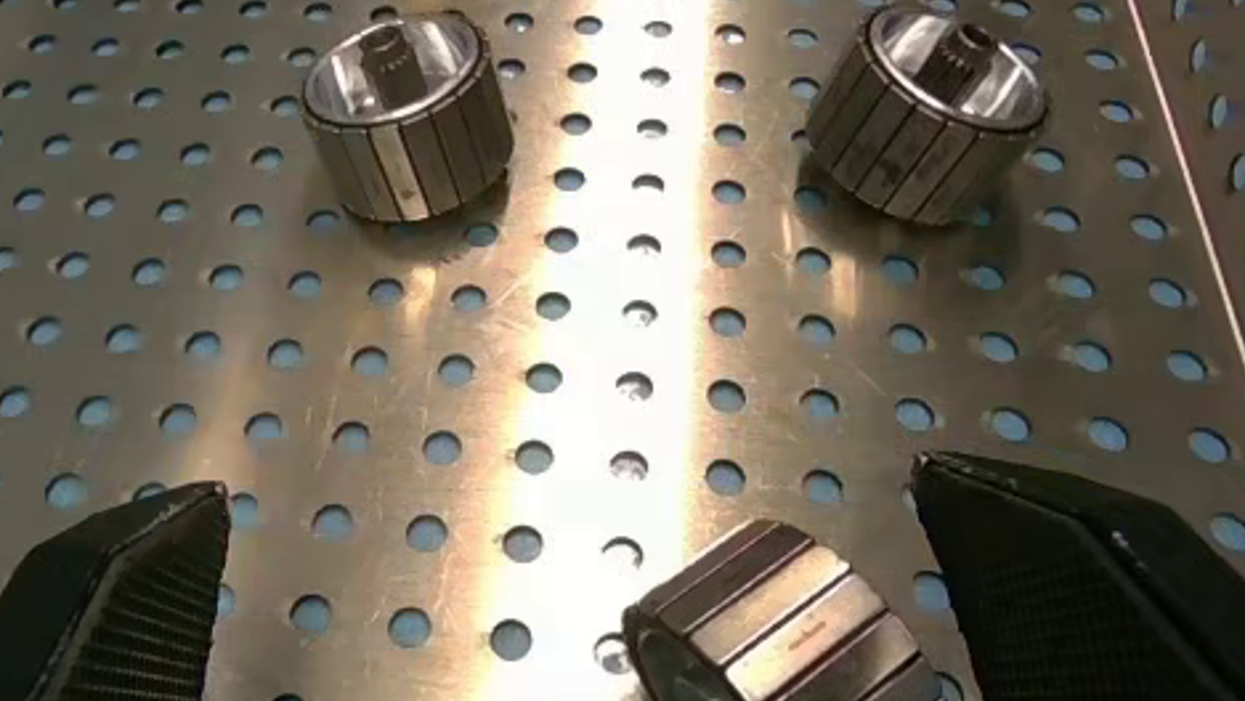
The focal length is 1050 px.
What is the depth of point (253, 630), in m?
0.153
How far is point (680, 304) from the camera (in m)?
0.185
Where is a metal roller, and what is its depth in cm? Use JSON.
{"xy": [933, 107], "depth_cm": 17.3}
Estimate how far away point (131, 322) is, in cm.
18.7
